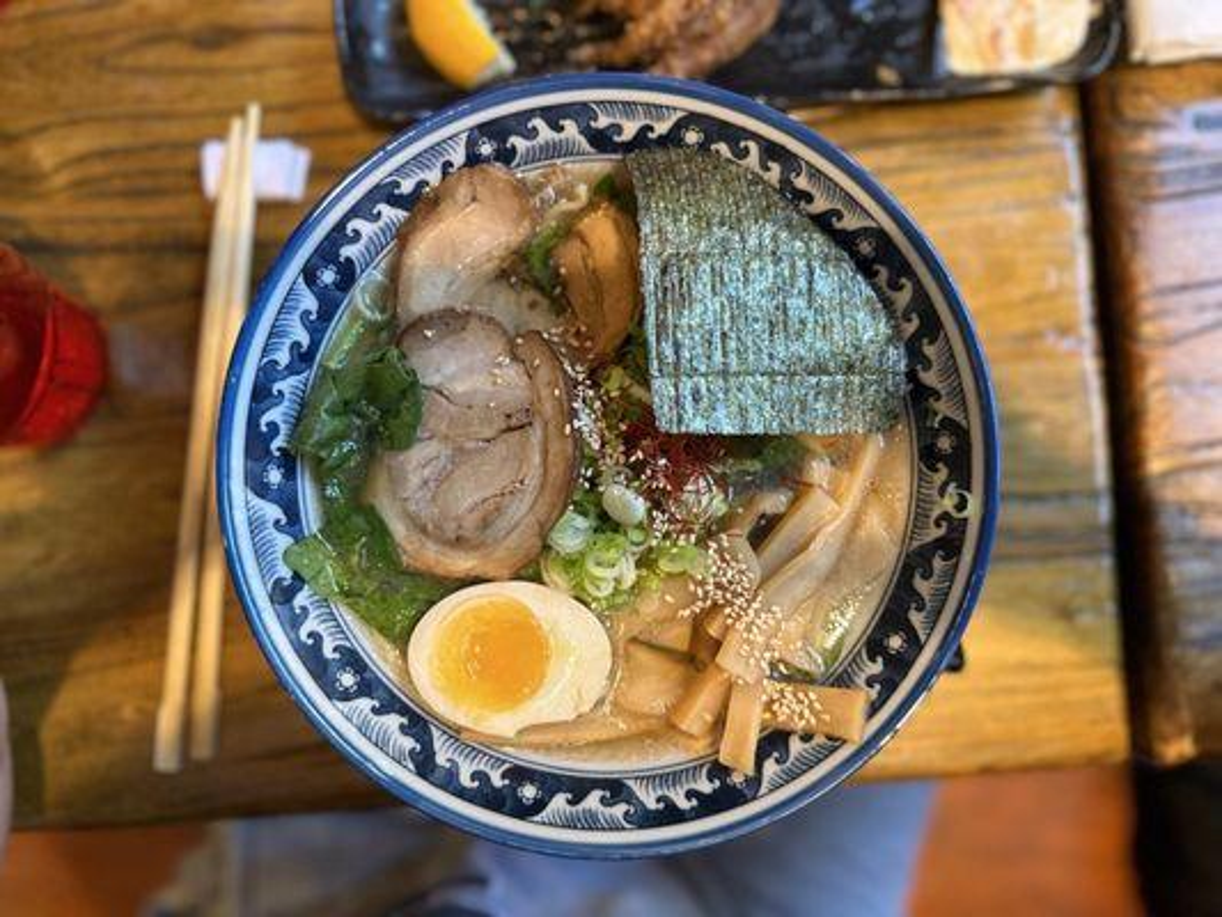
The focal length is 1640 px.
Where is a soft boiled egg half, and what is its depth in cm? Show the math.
Location: (510, 656)
Endpoints: (409, 659), (611, 656)
Apparent span = sqrt((611 - 409)**2 + (659 - 656)**2) = 202 px
Real span ~ 5.8 cm
Distance = focal length * real span / apparent span = 1640 * 5.8 / 202 = 47.1 cm
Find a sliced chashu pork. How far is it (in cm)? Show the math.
Location: (478, 450)
Endpoints: (464, 578), (494, 319)
Apparent span = sqrt((494 - 464)**2 + (578 - 319)**2) = 261 px
Real span ~ 7.5 cm
Distance = focal length * real span / apparent span = 1640 * 7.5 / 261 = 47.1 cm
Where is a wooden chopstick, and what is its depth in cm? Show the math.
Location: (205, 429)
Endpoints: (163, 769), (255, 108)
Apparent span = sqrt((255 - 163)**2 + (769 - 108)**2) = 667 px
Real span ~ 20.9 cm
Distance = focal length * real span / apparent span = 1640 * 20.9 / 667 = 51.4 cm
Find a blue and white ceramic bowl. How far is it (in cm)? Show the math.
Location: (342, 645)
Endpoints: (253, 624), (961, 315)
Apparent span = sqrt((961 - 253)**2 + (624 - 315)**2) = 772 px
Real span ~ 21.3 cm
Distance = focal length * real span / apparent span = 1640 * 21.3 / 772 = 45.2 cm
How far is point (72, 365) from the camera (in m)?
0.509
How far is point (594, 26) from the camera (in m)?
0.540
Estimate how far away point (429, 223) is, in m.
0.461
